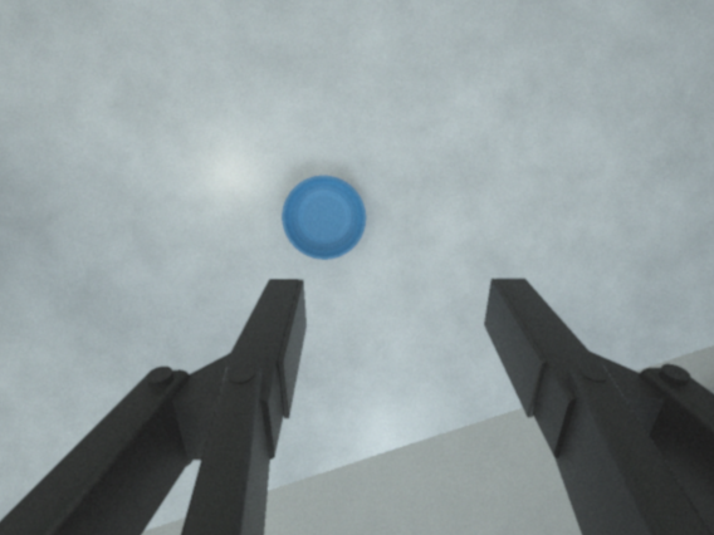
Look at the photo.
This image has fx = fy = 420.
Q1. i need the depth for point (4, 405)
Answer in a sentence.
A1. It's about 0.450m away.

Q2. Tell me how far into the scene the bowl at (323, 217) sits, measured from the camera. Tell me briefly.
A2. Looks like 0.422m.

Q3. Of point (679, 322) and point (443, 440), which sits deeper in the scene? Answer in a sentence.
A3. I think point (443, 440).

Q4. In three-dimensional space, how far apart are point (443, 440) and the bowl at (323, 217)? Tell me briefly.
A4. Looks like 1.274m.

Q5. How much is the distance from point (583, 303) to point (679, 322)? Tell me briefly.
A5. ~0.113m

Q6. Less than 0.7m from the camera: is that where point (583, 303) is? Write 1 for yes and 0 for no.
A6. 1

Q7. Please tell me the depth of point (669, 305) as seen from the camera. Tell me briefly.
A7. Somewhere near 0.461m.

